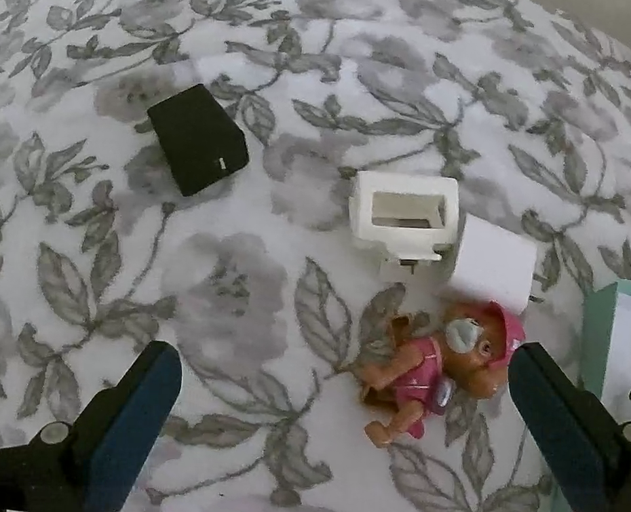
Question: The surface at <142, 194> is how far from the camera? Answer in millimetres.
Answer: 219mm

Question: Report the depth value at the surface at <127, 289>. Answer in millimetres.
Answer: 199mm

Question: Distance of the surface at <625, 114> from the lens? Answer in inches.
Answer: 10.4in

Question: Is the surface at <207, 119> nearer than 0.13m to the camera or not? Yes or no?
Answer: no

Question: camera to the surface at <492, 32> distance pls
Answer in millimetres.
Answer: 286mm

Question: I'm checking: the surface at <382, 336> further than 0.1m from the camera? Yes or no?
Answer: yes

